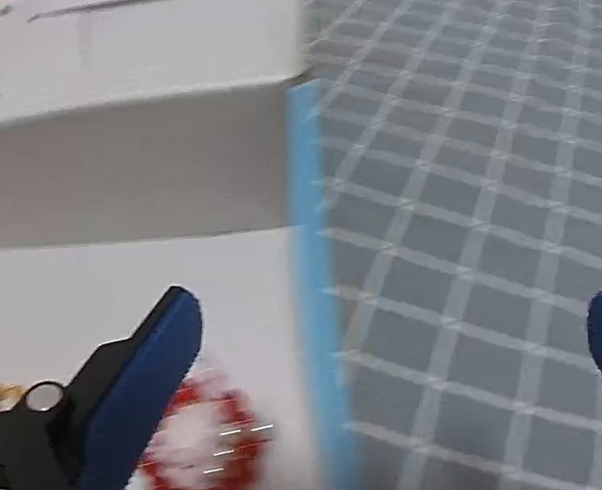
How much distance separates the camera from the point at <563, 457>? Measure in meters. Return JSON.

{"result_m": 0.22}

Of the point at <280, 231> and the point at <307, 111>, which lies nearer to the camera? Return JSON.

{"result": "point at <307, 111>"}

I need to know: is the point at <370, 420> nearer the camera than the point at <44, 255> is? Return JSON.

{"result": true}

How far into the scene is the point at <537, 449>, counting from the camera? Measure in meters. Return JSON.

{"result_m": 0.22}

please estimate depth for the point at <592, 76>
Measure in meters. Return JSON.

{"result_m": 0.38}

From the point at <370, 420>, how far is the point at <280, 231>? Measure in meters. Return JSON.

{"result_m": 0.13}

